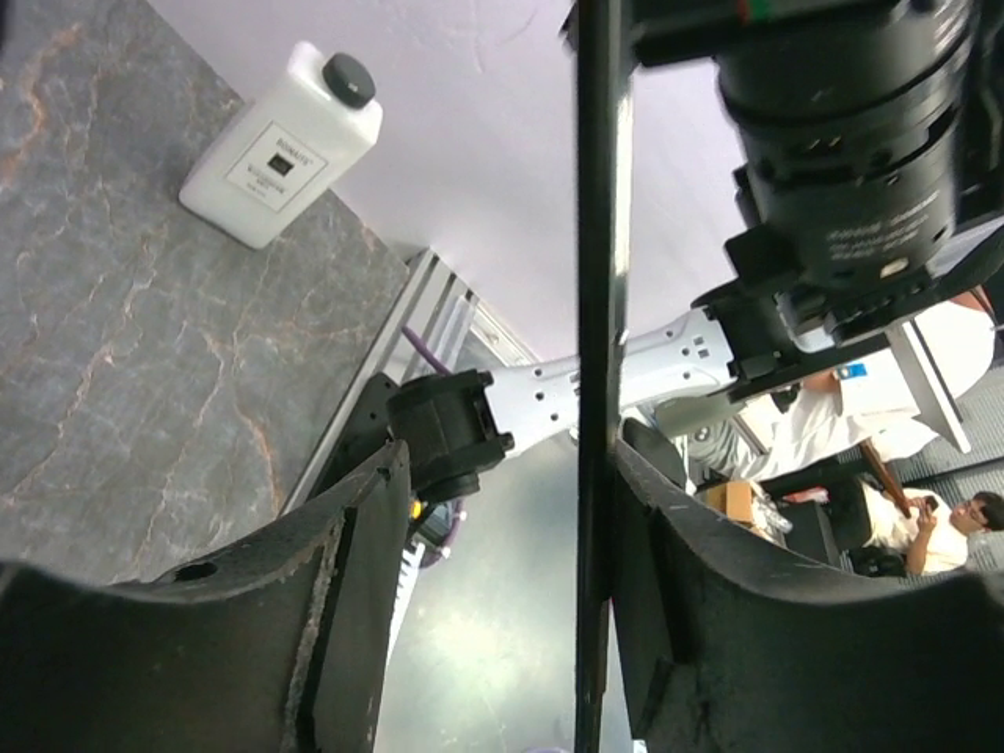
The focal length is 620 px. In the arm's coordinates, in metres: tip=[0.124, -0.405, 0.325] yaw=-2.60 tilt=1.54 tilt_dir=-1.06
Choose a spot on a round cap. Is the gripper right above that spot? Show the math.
Round cap: pixel (347, 77)
Going straight down, the gripper lands at: (60, 667)
Offset right in the image ≈ -0.021 m (measured in the arm's xy plane; from this camera angle, the point appears right of the landing spot)
Offset up in the image ≈ 0.334 m
Image right, in the arm's axes = (cos(yaw), sin(yaw)) = (cos(-2.60), sin(-2.60)) = (-0.857, -0.516)
Image up, in the arm's axes = (-sin(yaw), cos(yaw)) = (0.516, -0.857)
Move = offset right × image right + offset up × image up = -0.021 × (-0.857, -0.516) + 0.334 × (0.516, -0.857) = (0.190, -0.275) m
Goal = tip + move = (0.124, -0.405) + (0.190, -0.275) = (0.314, -0.680) m
Distance to move = √(0.190² + (-0.275)²) = 0.334 m
Lined up (within 0.02 m)? 0.334 ≥ 0.02, so no
